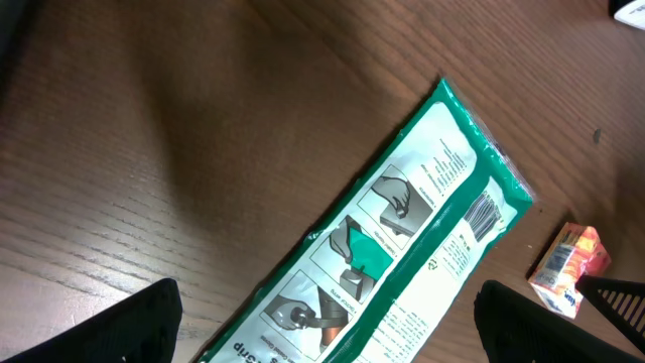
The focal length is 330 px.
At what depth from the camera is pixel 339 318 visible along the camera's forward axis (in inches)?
8.83

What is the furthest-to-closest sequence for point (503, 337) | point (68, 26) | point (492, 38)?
point (492, 38)
point (68, 26)
point (503, 337)

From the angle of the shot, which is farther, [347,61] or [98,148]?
[347,61]

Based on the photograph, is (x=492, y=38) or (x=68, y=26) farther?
(x=492, y=38)

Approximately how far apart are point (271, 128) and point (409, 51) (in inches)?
4.88

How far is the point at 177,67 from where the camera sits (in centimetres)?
19.0

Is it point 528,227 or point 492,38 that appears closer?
point 492,38

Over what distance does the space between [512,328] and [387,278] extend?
164 millimetres

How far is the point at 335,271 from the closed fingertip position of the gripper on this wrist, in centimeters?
12.9

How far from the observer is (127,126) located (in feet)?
0.597

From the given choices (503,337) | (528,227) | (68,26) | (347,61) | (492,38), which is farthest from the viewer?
(528,227)

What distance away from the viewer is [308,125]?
8.73 inches

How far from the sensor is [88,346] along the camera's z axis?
0.203 ft

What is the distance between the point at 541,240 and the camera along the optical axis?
31.7 cm

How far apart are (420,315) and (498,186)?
12.4 centimetres

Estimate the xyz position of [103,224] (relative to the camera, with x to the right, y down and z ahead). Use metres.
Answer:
(-0.123, 0.023, 0.180)

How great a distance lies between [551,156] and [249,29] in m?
0.299

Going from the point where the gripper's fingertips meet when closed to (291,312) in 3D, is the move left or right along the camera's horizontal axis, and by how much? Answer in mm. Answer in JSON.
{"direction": "left", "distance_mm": 21}

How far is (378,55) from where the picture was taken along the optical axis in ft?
0.784

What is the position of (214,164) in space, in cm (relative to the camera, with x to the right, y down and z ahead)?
(-6.8, -1.1, 20.0)

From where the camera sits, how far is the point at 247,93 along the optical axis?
0.205m

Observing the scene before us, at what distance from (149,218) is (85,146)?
0.051 meters

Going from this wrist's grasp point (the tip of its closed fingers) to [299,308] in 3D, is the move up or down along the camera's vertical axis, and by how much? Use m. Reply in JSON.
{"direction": "down", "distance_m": 0.049}

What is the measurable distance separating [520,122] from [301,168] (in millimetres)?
214

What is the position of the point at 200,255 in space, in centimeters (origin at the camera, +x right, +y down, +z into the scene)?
(-7.7, 4.5, 20.0)

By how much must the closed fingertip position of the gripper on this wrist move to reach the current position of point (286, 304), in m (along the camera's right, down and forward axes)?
(-0.024, 0.046, 0.117)

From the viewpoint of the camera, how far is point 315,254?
0.218 metres
